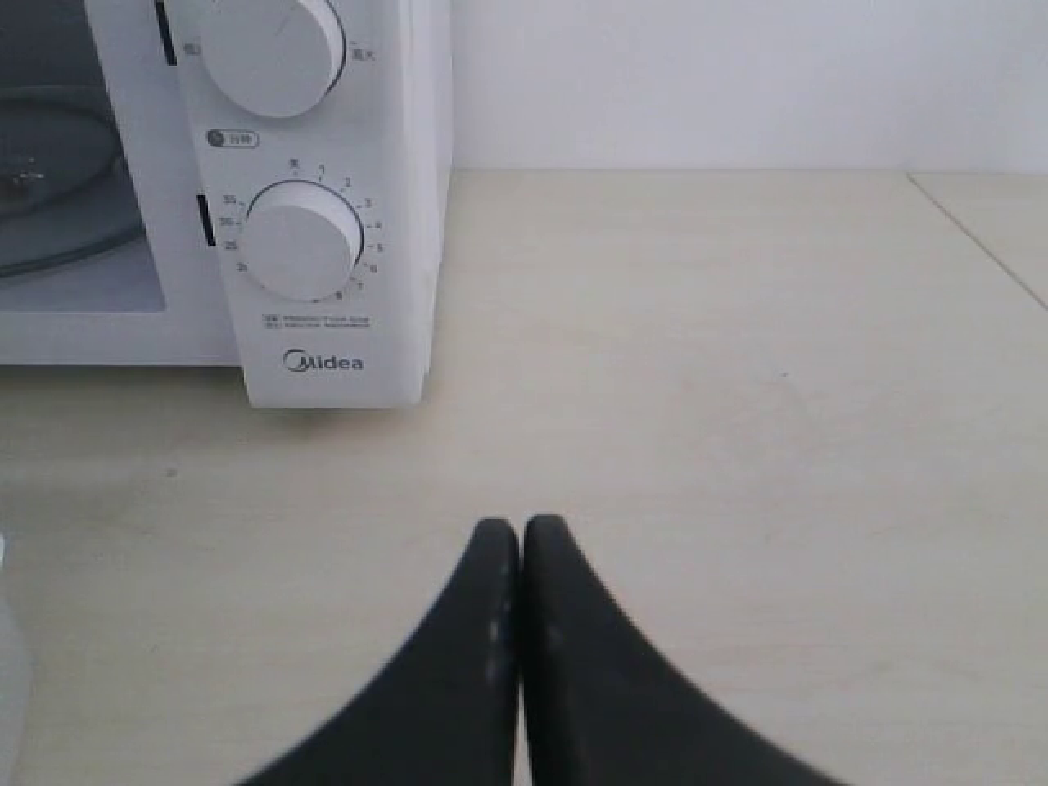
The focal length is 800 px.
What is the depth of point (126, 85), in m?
0.324
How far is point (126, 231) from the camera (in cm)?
45.0
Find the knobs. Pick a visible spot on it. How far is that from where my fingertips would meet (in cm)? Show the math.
Where the fingertips would meet: at (517, 572), depth ≈ 12.0 cm
Knobs: at (303, 241), depth ≈ 31.6 cm
Ahead = object depth − fingertip depth = 31.6 − 12.0 = 19.6 cm
Right of the fingertips ≈ -8.4 cm
Down from the fingertips ≈ -7.7 cm
Distance = √(ahead² + right² + down²) = √(19.6² + (-8.4)² + (-7.7)²) = 22.7 cm
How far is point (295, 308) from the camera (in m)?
0.350
